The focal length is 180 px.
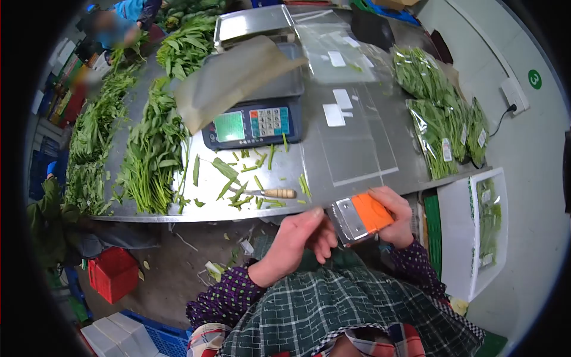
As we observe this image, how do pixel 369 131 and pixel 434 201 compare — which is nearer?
pixel 369 131

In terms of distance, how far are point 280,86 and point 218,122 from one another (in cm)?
21.6

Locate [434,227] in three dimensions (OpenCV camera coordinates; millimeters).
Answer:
(696, 284, 733)

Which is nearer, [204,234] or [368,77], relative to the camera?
[368,77]

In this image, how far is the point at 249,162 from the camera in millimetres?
556

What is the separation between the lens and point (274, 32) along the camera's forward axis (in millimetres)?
606

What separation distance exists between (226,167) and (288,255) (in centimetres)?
40.9

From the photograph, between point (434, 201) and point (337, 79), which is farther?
point (434, 201)

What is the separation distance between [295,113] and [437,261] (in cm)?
101.4

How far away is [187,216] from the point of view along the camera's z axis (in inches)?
19.38

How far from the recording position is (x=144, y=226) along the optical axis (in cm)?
114.6

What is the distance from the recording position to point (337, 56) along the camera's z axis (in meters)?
0.669

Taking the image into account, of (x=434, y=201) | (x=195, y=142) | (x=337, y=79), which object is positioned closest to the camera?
(x=195, y=142)

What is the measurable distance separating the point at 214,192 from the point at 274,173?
201 mm

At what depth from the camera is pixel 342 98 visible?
632 millimetres

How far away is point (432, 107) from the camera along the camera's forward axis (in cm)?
60.1

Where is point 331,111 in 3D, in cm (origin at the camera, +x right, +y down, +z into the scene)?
(10.7, -21.8, 61.3)

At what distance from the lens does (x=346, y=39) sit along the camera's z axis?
724 millimetres

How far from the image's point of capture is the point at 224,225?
1.277m

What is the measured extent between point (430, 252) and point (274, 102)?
106.1 cm

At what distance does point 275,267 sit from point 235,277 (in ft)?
0.253

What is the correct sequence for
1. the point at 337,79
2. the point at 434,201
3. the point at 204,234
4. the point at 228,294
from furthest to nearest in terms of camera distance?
the point at 204,234
the point at 434,201
the point at 337,79
the point at 228,294

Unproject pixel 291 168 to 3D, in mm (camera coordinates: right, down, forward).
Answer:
(-28, -14, 563)
